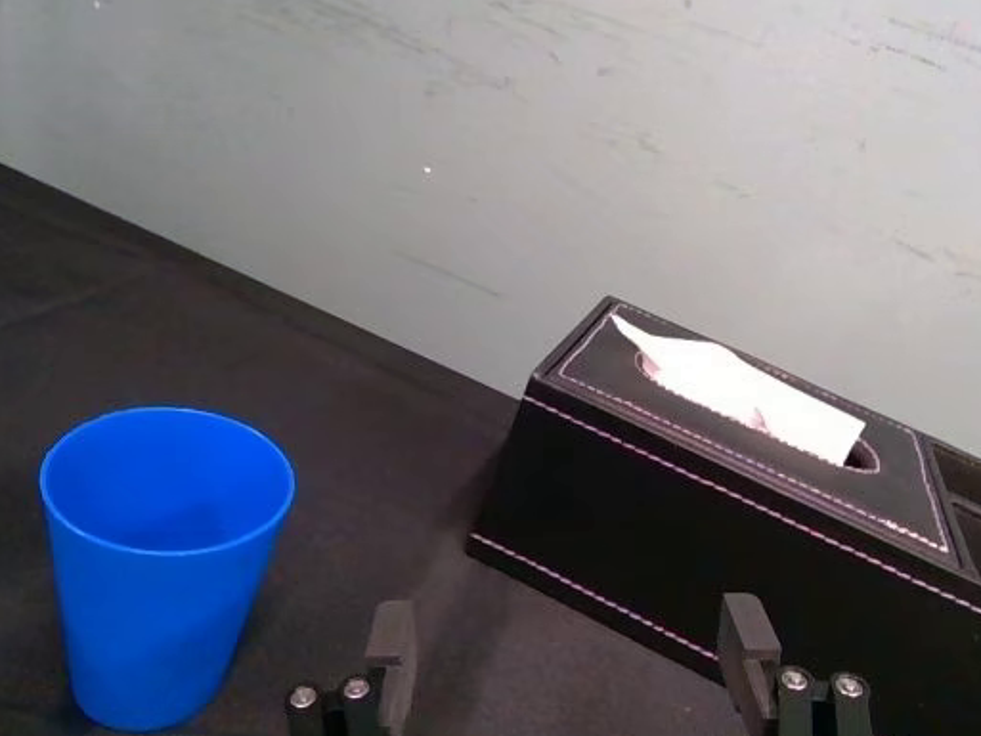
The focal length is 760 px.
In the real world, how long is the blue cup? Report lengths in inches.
Around 3.7 in
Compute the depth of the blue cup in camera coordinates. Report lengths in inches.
Around 9.5 in
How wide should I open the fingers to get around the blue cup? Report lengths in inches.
Around 2.1 in
